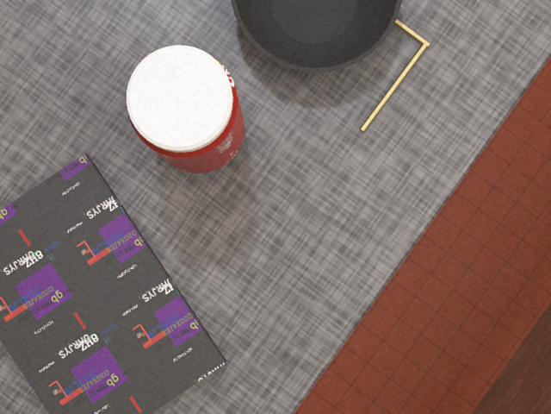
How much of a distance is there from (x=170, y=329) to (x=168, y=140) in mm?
176

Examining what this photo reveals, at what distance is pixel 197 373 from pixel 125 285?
0.255 ft

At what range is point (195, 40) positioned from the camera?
66.8 cm

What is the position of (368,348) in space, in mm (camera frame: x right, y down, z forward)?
(131, 197, 1337)

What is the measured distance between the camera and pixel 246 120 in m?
0.666

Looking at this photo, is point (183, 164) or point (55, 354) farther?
point (55, 354)

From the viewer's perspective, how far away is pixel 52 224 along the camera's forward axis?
651 mm

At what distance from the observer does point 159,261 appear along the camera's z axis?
65.9cm

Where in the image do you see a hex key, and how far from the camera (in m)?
[400,76], 0.663 m

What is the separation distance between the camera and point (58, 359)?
0.648 metres

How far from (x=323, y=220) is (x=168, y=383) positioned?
154 mm

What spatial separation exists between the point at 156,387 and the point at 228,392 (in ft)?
0.164

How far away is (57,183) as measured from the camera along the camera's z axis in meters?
0.652

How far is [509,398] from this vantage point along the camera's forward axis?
123.3 centimetres

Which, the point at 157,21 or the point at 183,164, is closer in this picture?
the point at 183,164

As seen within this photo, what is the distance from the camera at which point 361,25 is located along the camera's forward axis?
25.92 inches

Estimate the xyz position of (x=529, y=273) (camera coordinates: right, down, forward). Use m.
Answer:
(0.356, 0.094, 1.342)

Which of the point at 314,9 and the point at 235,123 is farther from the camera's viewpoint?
the point at 314,9
